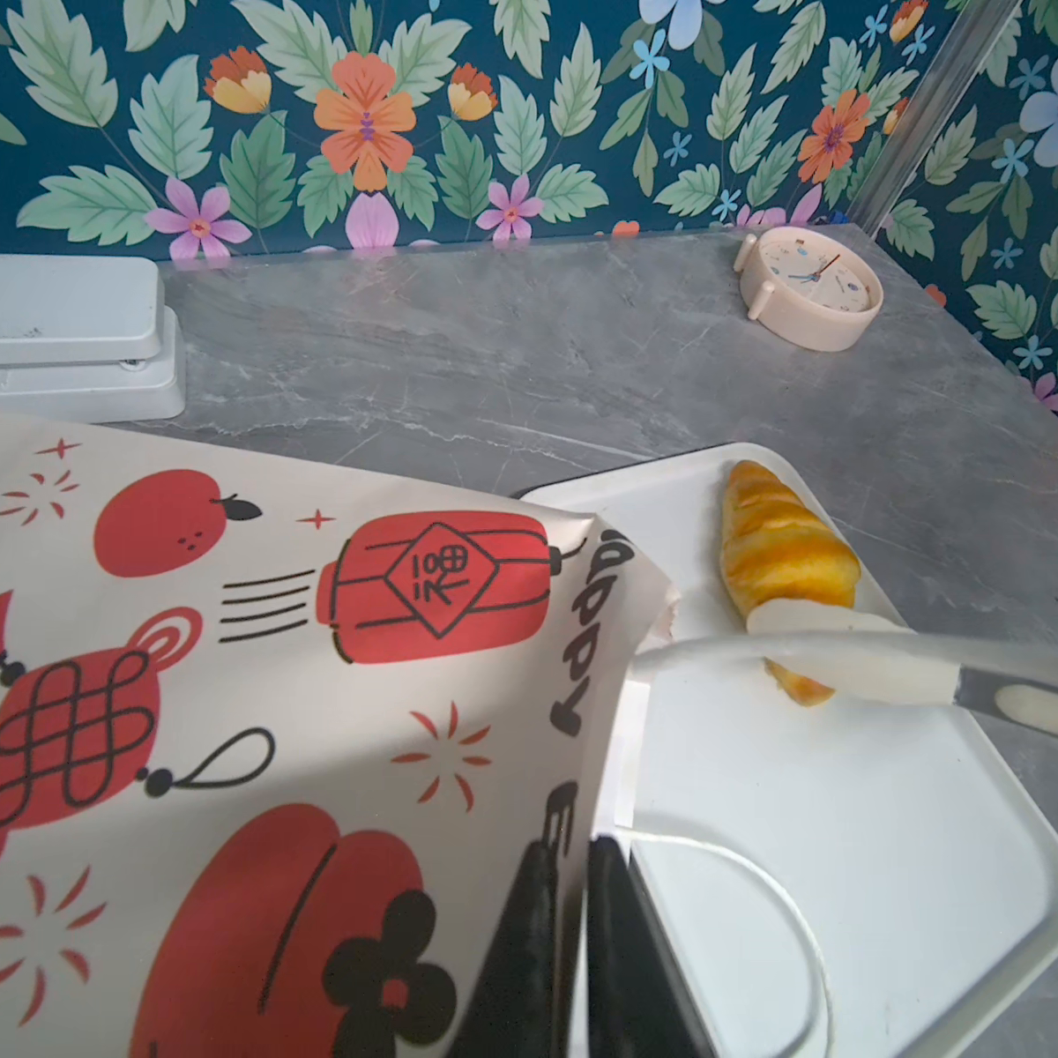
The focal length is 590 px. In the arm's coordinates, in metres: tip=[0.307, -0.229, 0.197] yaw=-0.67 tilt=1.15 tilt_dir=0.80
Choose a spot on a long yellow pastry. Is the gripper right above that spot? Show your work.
Long yellow pastry: pixel (782, 553)
Where the gripper would land: (468, 976)
Gap right in the image ≈ 0.141 m
Gap up in the image ≈ 0.168 m
Image right, in the arm's axes = (cos(yaw), sin(yaw)) = (cos(-0.67), sin(-0.67)) = (0.784, -0.621)
Image up, in the arm's axes = (-sin(yaw), cos(yaw)) = (0.621, 0.784)
Move = gap right × image right + gap up × image up = 0.141 × (0.784, -0.621) + 0.168 × (0.621, 0.784) = (0.215, 0.044) m
Target = tip + move = (0.307, -0.229) + (0.215, 0.044) = (0.522, -0.185) m
Distance to move = √(0.215² + 0.044²) = 0.219 m
Lined up (within 0.02 m)? 0.219 ≥ 0.02, so no
